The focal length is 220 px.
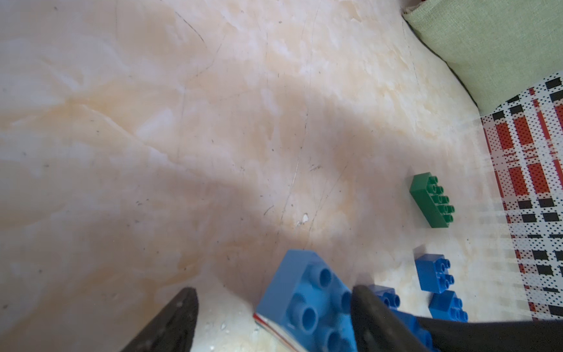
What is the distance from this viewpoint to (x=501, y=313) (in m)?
0.383

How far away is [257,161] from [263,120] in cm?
3.3

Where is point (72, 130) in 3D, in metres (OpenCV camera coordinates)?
(-0.103, -0.021, 0.103)

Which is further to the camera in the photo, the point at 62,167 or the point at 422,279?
the point at 422,279

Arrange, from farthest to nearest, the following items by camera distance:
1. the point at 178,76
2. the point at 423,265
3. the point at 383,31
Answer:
the point at 383,31, the point at 423,265, the point at 178,76

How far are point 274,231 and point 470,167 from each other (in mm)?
482

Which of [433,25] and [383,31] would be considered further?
[433,25]

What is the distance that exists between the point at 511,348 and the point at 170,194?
0.179 metres

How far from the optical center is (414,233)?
273mm

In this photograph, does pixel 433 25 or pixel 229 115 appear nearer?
pixel 229 115

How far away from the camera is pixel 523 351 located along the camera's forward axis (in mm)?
101

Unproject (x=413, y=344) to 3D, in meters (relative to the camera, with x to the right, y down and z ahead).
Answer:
(0.037, 0.045, 0.064)

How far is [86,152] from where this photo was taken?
10.5 cm

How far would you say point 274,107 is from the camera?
0.600 ft

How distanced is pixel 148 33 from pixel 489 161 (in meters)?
0.712

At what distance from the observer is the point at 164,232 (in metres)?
0.118

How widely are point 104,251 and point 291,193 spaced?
12.0cm

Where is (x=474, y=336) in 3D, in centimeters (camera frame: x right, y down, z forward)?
(9.4, 7.3, 11.2)

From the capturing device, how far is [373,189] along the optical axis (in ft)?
0.794

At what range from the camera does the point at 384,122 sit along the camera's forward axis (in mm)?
285

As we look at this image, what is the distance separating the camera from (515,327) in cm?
10.7

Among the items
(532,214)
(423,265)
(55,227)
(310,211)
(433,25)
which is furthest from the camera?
(532,214)

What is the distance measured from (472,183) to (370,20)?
347mm
